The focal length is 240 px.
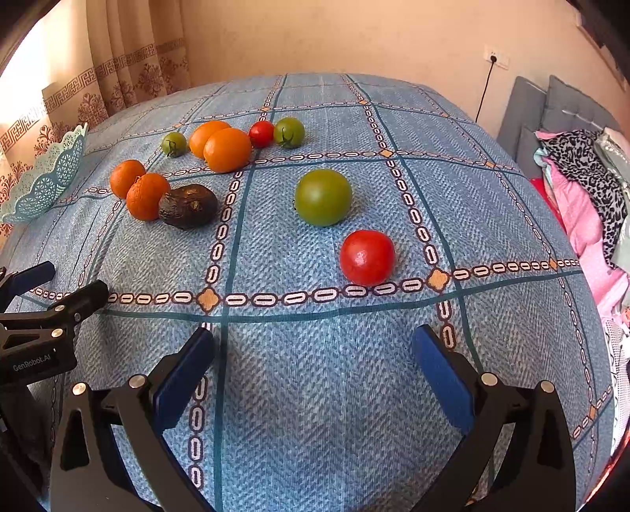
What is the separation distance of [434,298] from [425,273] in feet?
0.052

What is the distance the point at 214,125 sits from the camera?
0.183 metres

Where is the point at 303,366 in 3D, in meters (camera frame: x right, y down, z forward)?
(-0.004, 0.048, 0.101)

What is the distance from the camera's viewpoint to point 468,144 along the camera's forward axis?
0.217 meters

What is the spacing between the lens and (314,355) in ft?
0.343

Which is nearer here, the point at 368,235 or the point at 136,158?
the point at 368,235

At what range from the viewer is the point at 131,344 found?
0.102 metres

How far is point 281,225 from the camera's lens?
0.490 ft

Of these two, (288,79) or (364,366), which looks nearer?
(364,366)

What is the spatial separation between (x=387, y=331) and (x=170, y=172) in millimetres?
224

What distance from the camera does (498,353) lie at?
0.301 feet

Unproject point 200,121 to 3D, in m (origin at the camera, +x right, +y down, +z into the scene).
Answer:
(-0.148, -0.180, 0.255)

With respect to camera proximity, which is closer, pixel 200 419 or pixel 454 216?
pixel 200 419

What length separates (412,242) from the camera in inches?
5.34

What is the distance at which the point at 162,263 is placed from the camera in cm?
13.4

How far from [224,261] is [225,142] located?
9.9cm

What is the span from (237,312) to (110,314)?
0.091m

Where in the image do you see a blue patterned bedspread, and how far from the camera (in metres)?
(315, 394), 0.093 metres

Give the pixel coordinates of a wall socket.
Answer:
(497,56)

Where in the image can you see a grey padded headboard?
(551, 106)
